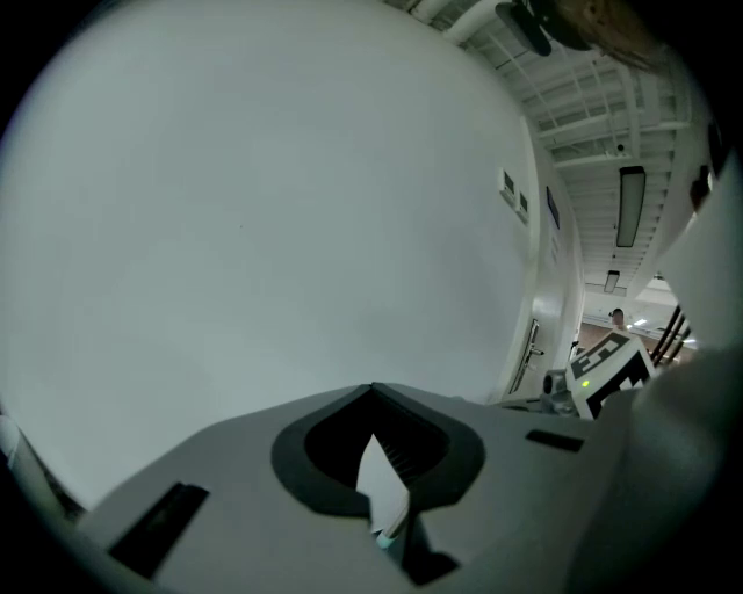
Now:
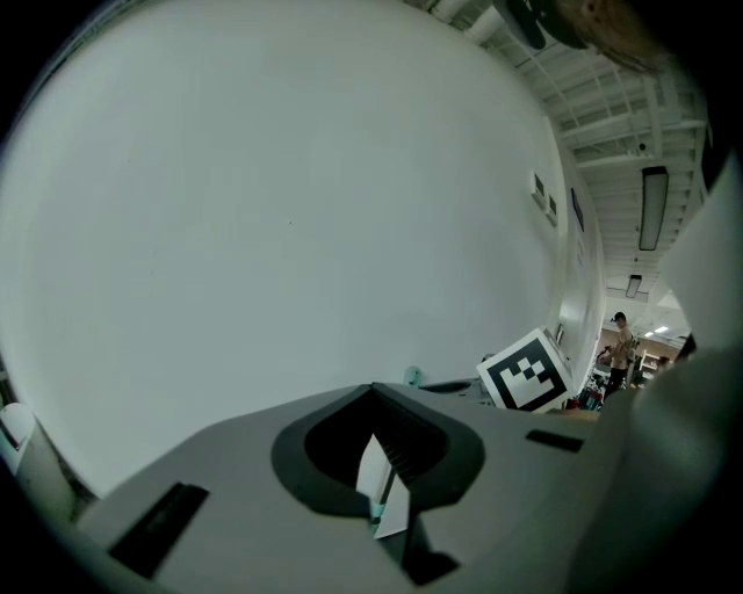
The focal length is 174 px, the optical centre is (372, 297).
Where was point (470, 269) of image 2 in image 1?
[426, 266]
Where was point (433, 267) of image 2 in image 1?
[384, 264]
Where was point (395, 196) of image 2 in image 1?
[343, 196]
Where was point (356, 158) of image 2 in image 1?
[305, 161]
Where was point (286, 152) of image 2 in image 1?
[238, 159]
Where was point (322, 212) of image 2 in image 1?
[269, 215]
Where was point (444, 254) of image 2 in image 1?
[396, 252]
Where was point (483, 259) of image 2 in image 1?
[441, 255]
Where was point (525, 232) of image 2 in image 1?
[490, 229]
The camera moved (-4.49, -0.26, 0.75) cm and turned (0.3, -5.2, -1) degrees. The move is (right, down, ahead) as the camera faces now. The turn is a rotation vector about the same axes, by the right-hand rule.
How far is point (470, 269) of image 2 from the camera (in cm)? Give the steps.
Match in image 1: (426, 266)
Lens distortion: too large to triangulate
Depth by eye: about 26.3 cm
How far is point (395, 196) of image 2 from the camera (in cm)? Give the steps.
Match in image 1: (343, 196)
Lens distortion: too large to triangulate
Depth by eye: about 20.3 cm
